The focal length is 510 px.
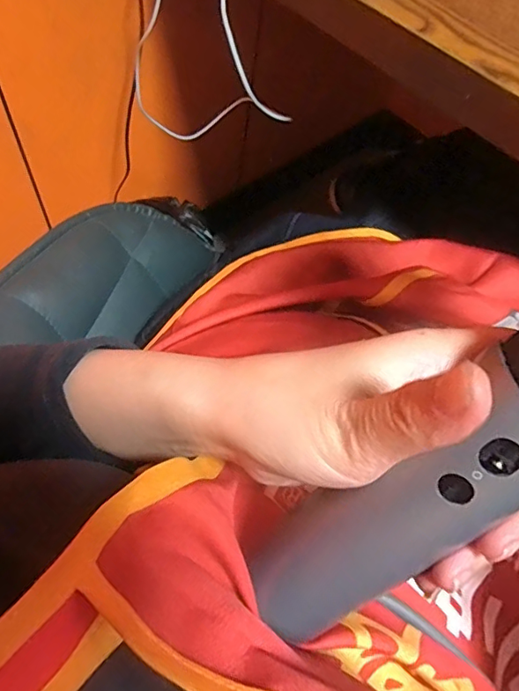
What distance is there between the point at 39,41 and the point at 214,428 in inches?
21.61

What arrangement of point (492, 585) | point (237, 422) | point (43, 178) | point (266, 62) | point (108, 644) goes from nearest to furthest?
point (108, 644) → point (237, 422) → point (492, 585) → point (43, 178) → point (266, 62)

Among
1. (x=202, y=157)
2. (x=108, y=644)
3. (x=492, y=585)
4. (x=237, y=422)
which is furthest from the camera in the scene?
(x=202, y=157)

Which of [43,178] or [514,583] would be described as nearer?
[514,583]

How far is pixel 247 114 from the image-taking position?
87.5 cm

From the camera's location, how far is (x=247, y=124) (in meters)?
0.90

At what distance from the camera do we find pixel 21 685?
0.12 metres

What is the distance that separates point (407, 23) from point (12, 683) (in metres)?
0.43

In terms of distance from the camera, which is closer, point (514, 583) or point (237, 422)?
point (237, 422)

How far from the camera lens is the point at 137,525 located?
0.17m

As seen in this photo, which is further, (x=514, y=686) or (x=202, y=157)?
(x=202, y=157)

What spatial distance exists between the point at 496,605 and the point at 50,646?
9.15 inches

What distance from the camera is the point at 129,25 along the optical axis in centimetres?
58.1

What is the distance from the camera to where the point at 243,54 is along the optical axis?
30.21 inches

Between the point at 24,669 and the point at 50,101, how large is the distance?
2.130ft

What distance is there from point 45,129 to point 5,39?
0.15m

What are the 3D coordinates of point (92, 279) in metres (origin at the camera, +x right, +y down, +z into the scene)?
(-0.161, -0.065, 0.459)

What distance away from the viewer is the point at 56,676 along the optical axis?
0.13 metres

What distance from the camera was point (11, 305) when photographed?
39.1cm

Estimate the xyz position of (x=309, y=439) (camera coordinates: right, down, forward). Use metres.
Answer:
(0.013, 0.027, 0.165)

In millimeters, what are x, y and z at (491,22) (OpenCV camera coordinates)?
(165, -239, 375)

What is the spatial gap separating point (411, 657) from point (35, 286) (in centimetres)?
35.5

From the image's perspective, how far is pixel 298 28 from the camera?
776 millimetres
